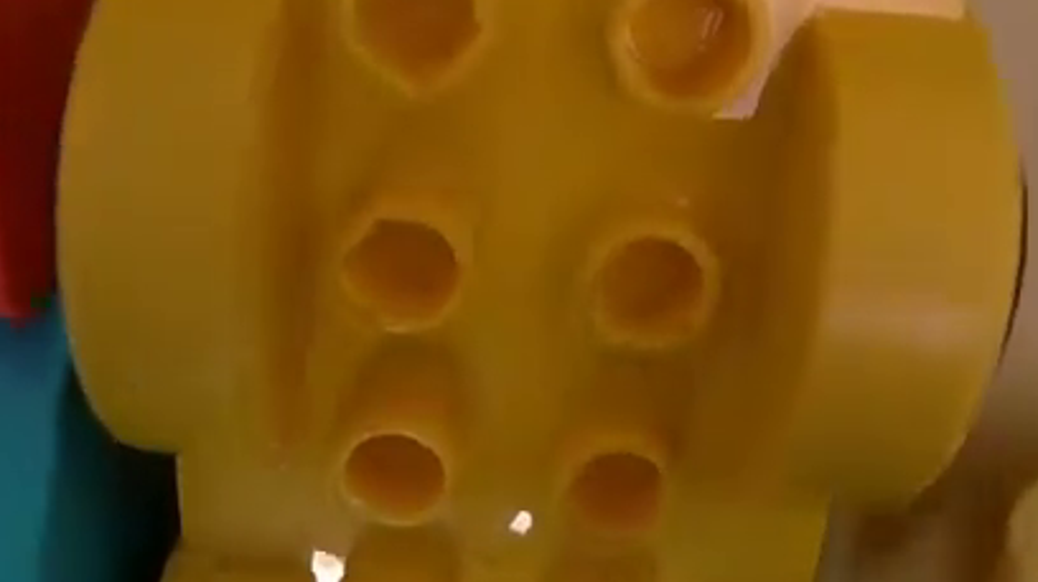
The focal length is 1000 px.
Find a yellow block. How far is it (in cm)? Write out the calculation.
Position in the image: (527, 232)
Endpoints: (80, 373), (961, 434)
Apparent size = sqrt((961 - 80)^2 + (434 - 373)^2) = 883 px
Physical size ≈ 5.6 cm
Distance = focal length * physical size / apparent size = 1000 * 5.6 / 883 = 6.3 cm
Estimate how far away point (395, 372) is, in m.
0.068
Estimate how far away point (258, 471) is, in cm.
7.2
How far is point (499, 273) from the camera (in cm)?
6.7
